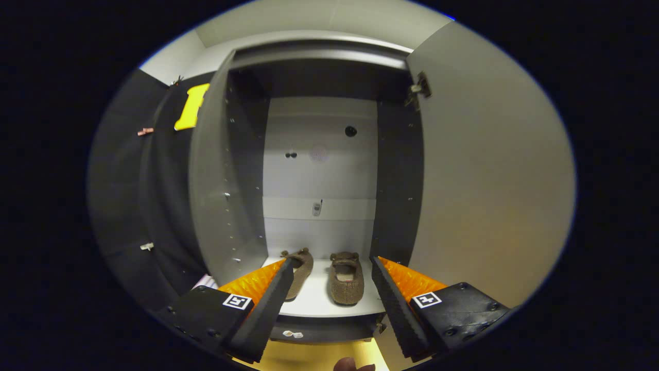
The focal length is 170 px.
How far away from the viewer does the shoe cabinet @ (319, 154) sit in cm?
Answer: 45.9
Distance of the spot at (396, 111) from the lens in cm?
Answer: 33.5
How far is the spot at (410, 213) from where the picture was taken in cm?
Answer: 29.5
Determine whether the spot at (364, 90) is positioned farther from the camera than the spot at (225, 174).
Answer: Yes
